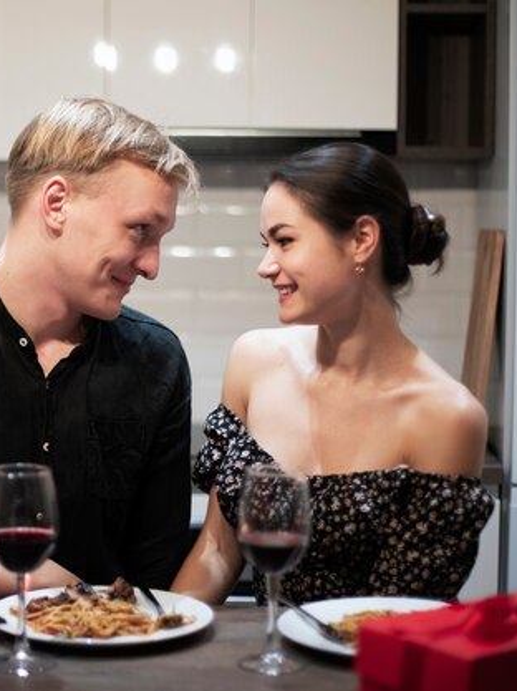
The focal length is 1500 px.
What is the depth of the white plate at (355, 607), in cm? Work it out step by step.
Opposite edges: (281, 612), (446, 606)
Physical size ~ 20.8 cm
Size in the image = sqrt((446 - 281)**2 + (612 - 606)**2) = 165 px
Depth = focal length * physical size / size in the image = 1500 * 20.8 / 165 = 189.1 cm
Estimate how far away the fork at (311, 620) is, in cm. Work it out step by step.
Opposite edges: (280, 599), (349, 644)
Physical size ~ 9.7 cm
Size in the image = sqrt((349 - 280)**2 + (644 - 599)**2) = 82 px
Depth = focal length * physical size / size in the image = 1500 * 9.7 / 82 = 177.4 cm
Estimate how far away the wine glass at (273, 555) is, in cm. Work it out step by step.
Opposite edges: (278, 466), (265, 675)
Physical size ~ 23.5 cm
Size in the image = sqrt((278 - 265)**2 + (675 - 466)**2) = 209 px
Depth = focal length * physical size / size in the image = 1500 * 23.5 / 209 = 168.7 cm
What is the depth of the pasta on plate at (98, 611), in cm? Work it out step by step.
Opposite edges: (26, 619), (189, 619)
Physical size ~ 19.9 cm
Size in the image = 189 - 26 = 163 px
Depth = focal length * physical size / size in the image = 1500 * 19.9 / 163 = 183.1 cm
